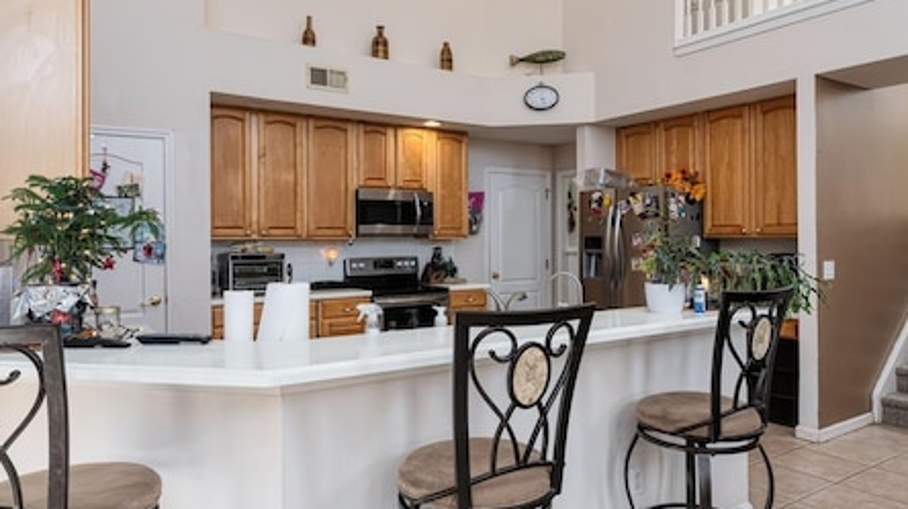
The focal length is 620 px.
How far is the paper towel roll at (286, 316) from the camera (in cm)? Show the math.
Edge pixels: (283, 282), (283, 341)
Physical size ~ 17.9 cm
Size in the image = 341 - 282 = 59 px
Depth = focal length * physical size / size in the image = 620 * 17.9 / 59 = 188.1 cm
